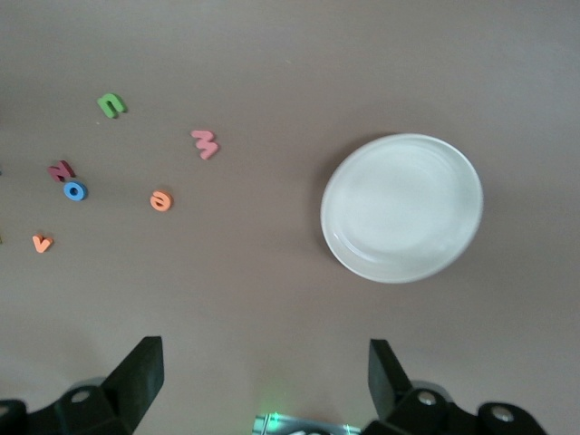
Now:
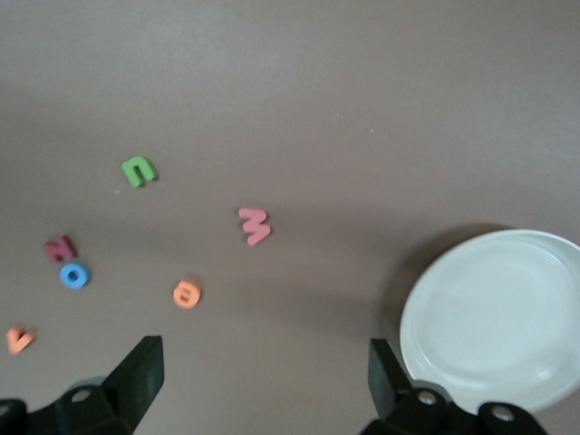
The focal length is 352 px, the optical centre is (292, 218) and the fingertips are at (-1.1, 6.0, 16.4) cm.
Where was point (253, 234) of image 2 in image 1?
[205, 150]
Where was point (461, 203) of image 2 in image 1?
[364, 116]
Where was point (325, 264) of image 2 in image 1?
[262, 171]
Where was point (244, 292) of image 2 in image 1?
[203, 196]
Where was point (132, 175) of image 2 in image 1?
[107, 109]
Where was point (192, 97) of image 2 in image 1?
[144, 42]
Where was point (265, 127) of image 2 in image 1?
[204, 63]
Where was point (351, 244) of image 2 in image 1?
[280, 154]
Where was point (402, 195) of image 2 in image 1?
[317, 112]
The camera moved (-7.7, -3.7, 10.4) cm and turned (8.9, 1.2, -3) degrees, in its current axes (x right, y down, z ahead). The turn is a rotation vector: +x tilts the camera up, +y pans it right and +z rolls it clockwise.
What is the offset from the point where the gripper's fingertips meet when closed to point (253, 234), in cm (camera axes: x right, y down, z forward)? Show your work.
In image 1: (205, 150)
Lens distortion: small
Without the rotation = (205, 150) rotated by (-8.9, -1.2, 3) degrees = (201, 201)
Shift in x = 201 - 253 = -52 px
Pixels from centre = 201 - 292 = -91 px
Depth = (focal length * move right - pixels from centre * move ahead) / shift = (352 * (-7.7) - (-91) * 10.4) / (-52) = (-2710.4 - (-946.4)) / (-52) = -1764 / (-52) = 33.9 cm
Right of the camera = (x - centre x) * depth / focal length = (253 - 292) * 33.9 / 352 = -3.8 cm
Down from the camera = (y - centre y) * depth / focal length = (234 - 218) * 33.9 / 352 = 1.5 cm
From the fingertips = (right, down, depth) - fingertips = (-3.8, 1.5, 33.9) - (-1.1, 6.0, 16.4) = (-2.7, -4.5, 17.5) cm
Would the fingertips close on that exact spot? no
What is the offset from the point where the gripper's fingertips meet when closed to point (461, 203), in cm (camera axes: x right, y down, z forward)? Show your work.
In image 1: (364, 116)
Lens distortion: small
Without the rotation = (364, 116) rotated by (-8.9, -1.2, 3) degrees = (358, 177)
Shift in x = 358 - 461 = -103 px
Pixels from centre = 358 - 292 = 66 px
Depth = (focal length * move right - pixels from centre * move ahead) / shift = (352 * (-7.7) - 66 * 10.4) / (-103) = (-2710.4 - 686.4) / (-103) = -3396.8 / (-103) = 33.0 cm
Right of the camera: about 16.0 cm
Down from the camera: about -1.5 cm
From the fingertips = (right, down, depth) - fingertips = (16.0, -1.5, 33.0) - (-1.1, 6.0, 16.4) = (17.1, -7.5, 16.6) cm
Would the fingertips close on that exact spot? no
